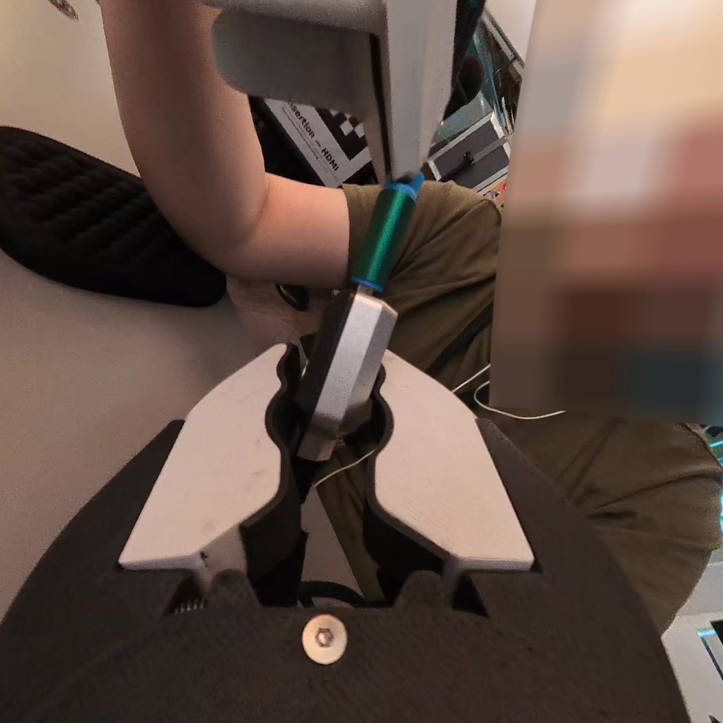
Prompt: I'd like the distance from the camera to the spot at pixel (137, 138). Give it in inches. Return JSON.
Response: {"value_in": 9.8}

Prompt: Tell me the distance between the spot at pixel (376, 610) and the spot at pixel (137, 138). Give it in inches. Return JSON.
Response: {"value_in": 12.1}

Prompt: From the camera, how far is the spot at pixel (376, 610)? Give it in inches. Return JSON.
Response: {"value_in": 2.0}

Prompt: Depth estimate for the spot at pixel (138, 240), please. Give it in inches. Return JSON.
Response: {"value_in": 11.5}

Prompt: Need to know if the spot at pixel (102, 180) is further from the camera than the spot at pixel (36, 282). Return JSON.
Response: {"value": true}

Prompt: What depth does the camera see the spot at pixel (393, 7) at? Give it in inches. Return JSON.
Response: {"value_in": 3.1}

